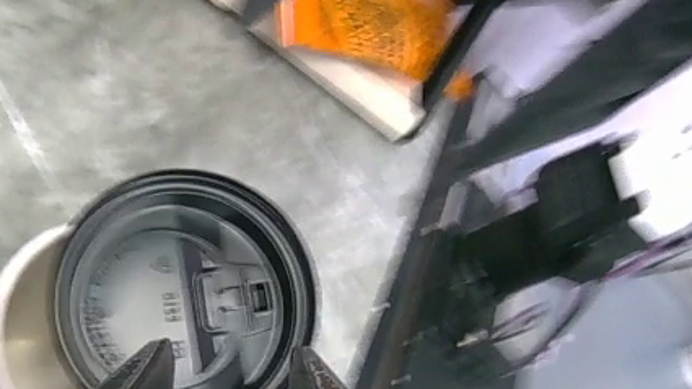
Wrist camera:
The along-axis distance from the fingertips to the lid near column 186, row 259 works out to 0.074 metres.
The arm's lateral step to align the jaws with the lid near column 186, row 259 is 0.020 metres to the left.
